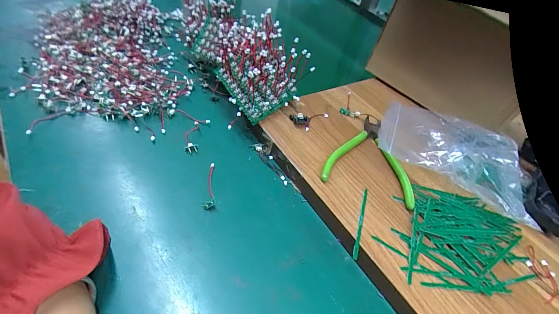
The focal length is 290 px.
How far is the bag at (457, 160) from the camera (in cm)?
35.1
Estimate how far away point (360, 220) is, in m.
0.292
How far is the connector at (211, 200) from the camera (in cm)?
32.6
